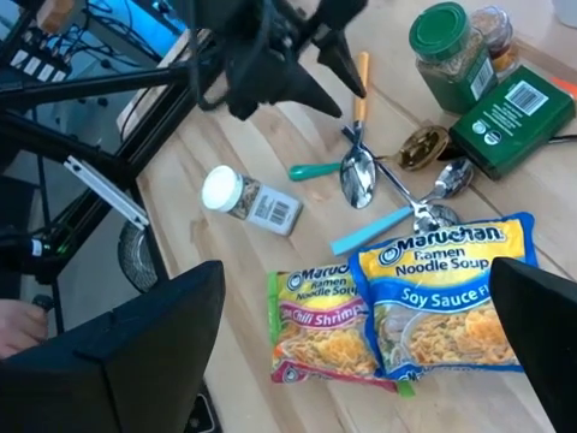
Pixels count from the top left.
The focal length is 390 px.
For the white-lidded spice jar at (233, 194) to get to the green-lidded jar at (447, 43), it must be dragged across the image to the right.
For the herb jar at (491, 19) to get to the white-lidded spice jar at (233, 194), it must be dragged across the image to the left.
If the robot picked up the white-lidded spice jar at (233, 194), it would carry it to the green box at (525, 110) by moving it to the right in the frame.
the on-screen vertical direction for getting the white-lidded spice jar at (233, 194) to the green box at (525, 110) is up
Vertical direction in the photo, the green box at (525, 110) to the green-lidded jar at (447, 43): up.
In this shot, the vertical image direction of the white-lidded spice jar at (233, 194) with respect to the herb jar at (491, 19) is down.
